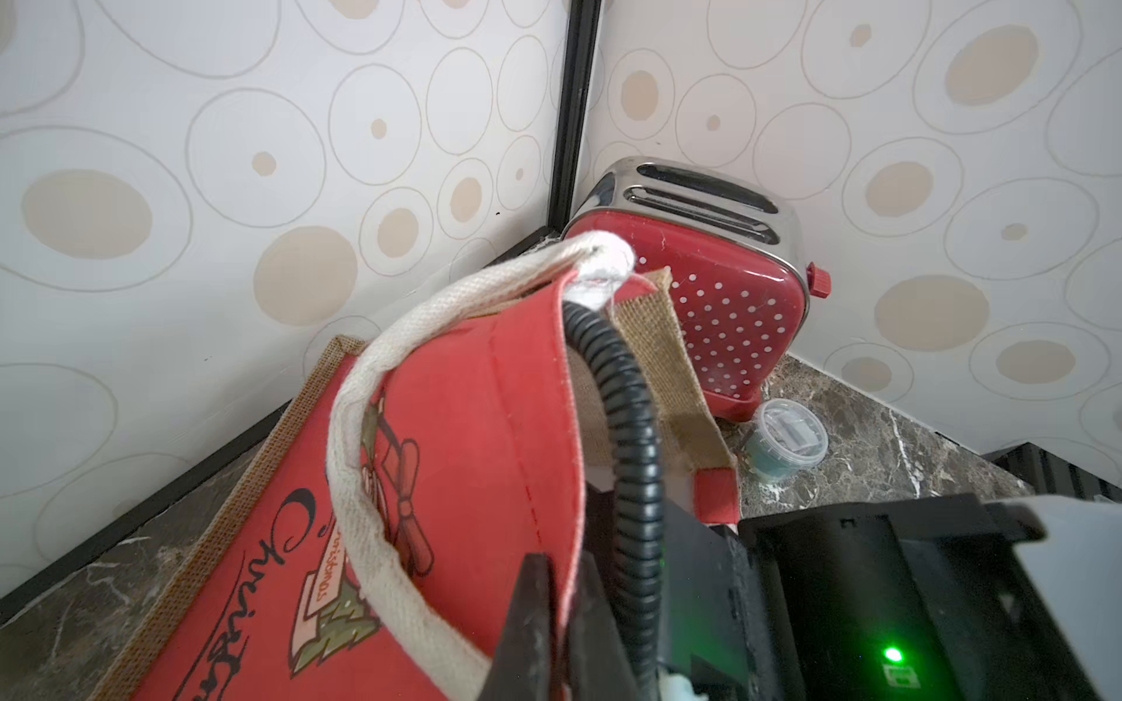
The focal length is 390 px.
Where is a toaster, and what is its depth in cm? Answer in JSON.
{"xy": [703, 225], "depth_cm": 36.1}
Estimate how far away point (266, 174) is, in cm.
33.2
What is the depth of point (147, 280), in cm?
30.0
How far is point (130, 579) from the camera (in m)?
0.307
